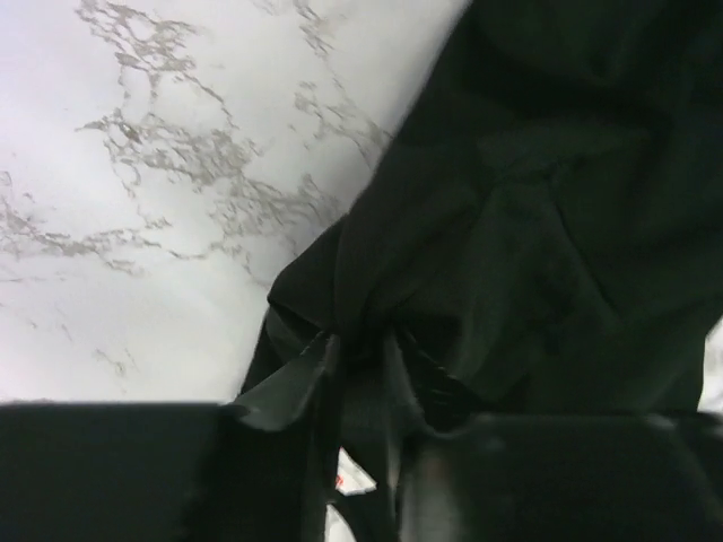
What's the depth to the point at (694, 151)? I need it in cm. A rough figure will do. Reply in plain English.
Somewhere near 18 centimetres.

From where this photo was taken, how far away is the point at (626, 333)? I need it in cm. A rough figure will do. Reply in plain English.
The camera is 20 centimetres from the point at (626, 333).

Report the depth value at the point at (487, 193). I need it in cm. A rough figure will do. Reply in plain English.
Estimated at 18 centimetres.

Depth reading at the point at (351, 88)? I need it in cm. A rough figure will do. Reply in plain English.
Maybe 18 centimetres.

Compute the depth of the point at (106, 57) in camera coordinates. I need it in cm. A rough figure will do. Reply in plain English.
Roughly 18 centimetres.

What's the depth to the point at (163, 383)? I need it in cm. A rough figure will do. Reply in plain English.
The depth is 23 centimetres.

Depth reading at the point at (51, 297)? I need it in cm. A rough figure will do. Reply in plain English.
I'd estimate 22 centimetres.

